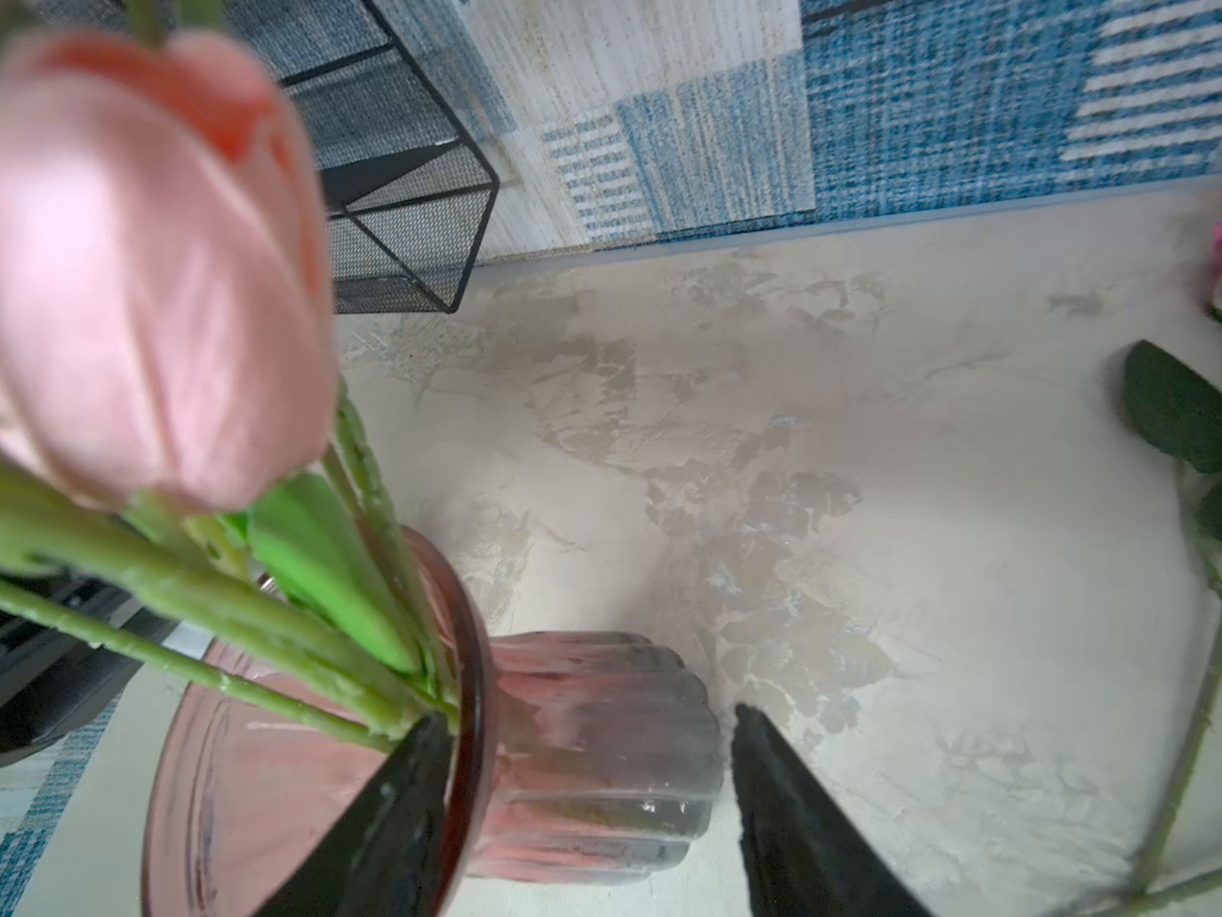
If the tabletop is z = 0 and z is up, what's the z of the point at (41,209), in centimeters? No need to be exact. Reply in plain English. Relative to the tabletop, the height of the point at (41,209) is 30 cm.
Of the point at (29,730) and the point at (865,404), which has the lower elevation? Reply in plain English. Of the point at (29,730) and the point at (865,404), the point at (865,404) is lower.
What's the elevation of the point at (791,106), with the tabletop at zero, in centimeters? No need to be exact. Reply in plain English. Measured up from the tabletop, the point at (791,106) is at 7 cm.
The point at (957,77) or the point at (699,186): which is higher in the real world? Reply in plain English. Of the point at (957,77) and the point at (699,186), the point at (957,77) is higher.
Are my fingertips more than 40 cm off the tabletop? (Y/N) N
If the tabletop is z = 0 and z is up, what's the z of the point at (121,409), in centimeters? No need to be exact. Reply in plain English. Measured up from the tabletop, the point at (121,409) is at 29 cm.
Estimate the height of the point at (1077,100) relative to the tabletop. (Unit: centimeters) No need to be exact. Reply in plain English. Relative to the tabletop, the height of the point at (1077,100) is 4 cm.
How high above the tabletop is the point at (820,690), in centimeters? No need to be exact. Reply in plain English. Measured up from the tabletop, the point at (820,690) is at 0 cm.
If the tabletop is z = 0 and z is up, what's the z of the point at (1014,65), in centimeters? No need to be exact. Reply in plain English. Measured up from the tabletop, the point at (1014,65) is at 6 cm.
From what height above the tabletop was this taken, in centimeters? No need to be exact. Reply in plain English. The lens's height over the tabletop is 31 cm.
